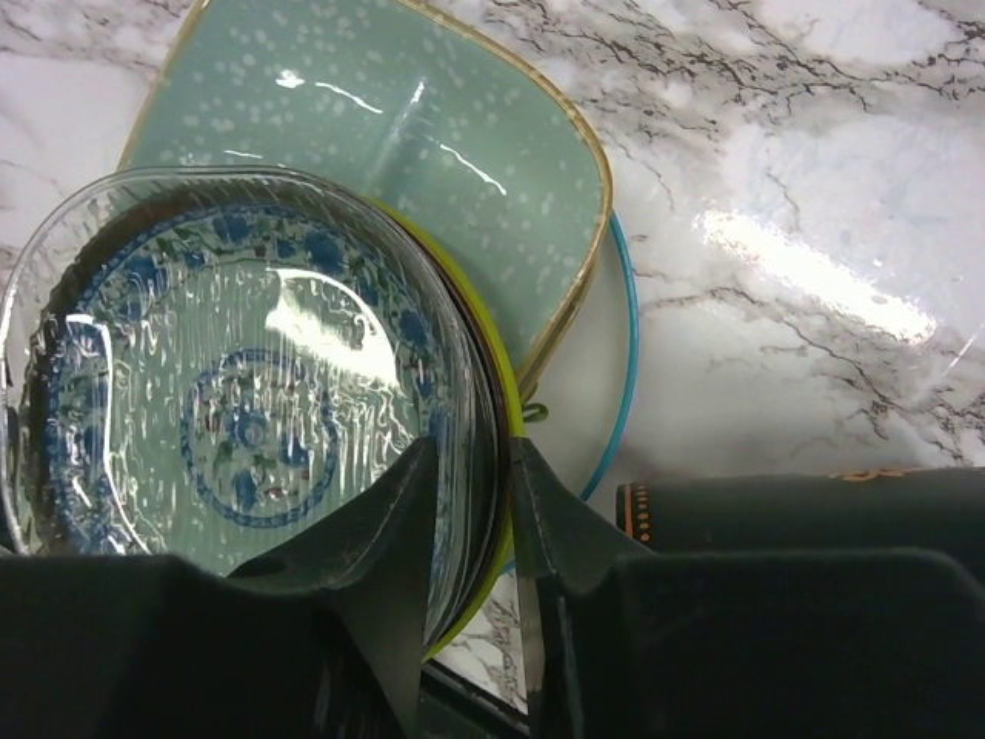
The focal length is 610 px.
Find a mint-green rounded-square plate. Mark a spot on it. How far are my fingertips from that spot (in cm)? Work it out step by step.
Where the fingertips would meet: pixel (471, 452), depth ≈ 14.9 cm
Mint-green rounded-square plate: pixel (377, 96), depth ≈ 17.6 cm
Ahead = object depth - fingertip depth = 17.6 - 14.9 = 2.7 cm
Right of the fingertips ≈ -2.9 cm
Down from the fingertips ≈ -10.0 cm
Straight-line distance = √(ahead² + right² + down²) = √(2.7² + (-2.9)² + (-10.0)²) = 10.8 cm
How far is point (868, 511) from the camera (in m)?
0.16
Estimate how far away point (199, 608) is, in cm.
3.8
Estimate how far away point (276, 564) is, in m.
0.07
